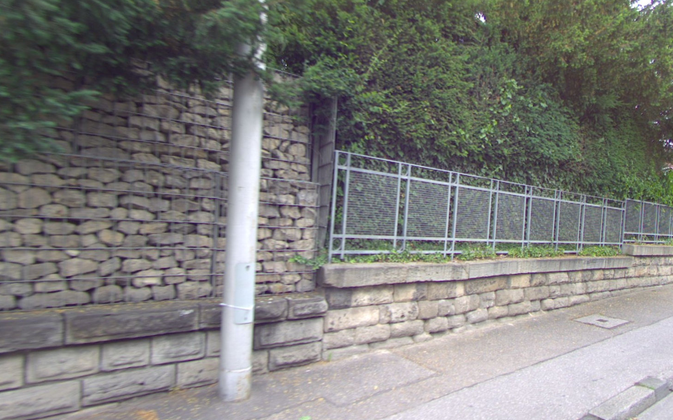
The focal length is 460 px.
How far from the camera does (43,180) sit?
122 inches

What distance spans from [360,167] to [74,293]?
2630mm

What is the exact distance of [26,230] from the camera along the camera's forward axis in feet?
9.96

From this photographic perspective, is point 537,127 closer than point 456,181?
No

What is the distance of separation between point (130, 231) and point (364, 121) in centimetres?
260

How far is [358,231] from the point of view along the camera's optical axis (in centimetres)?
491

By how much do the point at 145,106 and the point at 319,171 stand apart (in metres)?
1.79

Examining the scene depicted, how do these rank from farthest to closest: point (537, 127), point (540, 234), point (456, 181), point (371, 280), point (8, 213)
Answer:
point (540, 234), point (537, 127), point (456, 181), point (371, 280), point (8, 213)

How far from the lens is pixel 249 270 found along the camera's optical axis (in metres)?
4.05

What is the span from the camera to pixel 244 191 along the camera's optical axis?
3.36 m

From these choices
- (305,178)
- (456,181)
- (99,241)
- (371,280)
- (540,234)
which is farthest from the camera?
(540,234)

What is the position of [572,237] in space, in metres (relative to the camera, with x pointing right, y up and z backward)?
(4.02, -0.45, -7.59)

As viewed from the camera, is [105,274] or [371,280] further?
[371,280]

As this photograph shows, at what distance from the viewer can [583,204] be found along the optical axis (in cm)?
787

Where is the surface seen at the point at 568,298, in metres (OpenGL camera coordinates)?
(3.68, -1.35, -7.04)

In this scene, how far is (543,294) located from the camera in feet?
21.5

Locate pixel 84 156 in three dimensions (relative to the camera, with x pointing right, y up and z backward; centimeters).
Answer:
(-173, 35, -325)

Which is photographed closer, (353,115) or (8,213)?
(8,213)

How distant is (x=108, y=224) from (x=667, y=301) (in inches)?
344

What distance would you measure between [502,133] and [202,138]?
13.3 feet

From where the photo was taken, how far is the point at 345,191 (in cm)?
493

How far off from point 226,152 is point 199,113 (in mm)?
571

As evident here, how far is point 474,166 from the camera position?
614 centimetres
